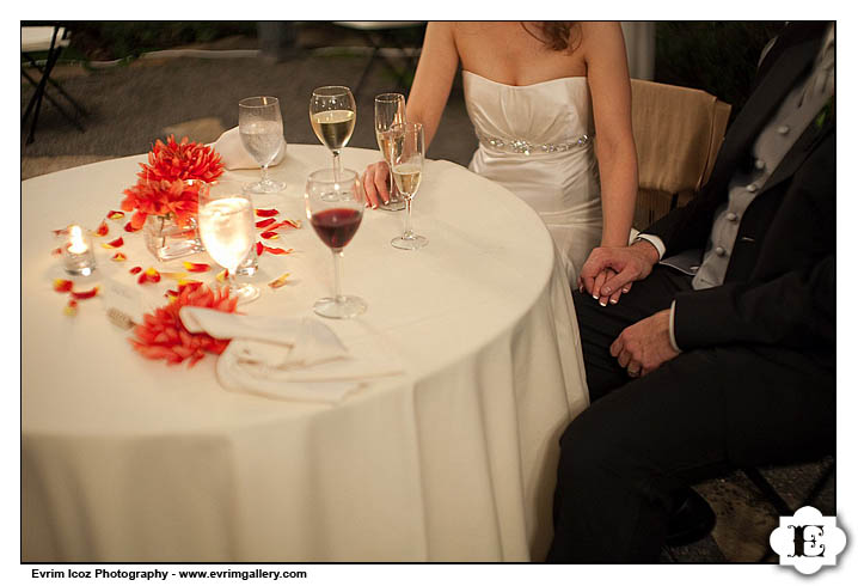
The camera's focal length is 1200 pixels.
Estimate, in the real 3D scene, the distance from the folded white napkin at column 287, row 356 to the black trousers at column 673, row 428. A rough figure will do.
0.7 meters
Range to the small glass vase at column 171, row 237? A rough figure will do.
2.1 meters
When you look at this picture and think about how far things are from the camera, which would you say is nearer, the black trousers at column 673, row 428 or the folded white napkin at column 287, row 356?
the folded white napkin
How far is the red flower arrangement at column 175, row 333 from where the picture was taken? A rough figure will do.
1.7 meters
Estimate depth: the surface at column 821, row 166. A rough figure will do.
1.9 meters
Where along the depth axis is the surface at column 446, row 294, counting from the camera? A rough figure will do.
1.9 meters
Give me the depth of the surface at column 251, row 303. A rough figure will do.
1.8 meters
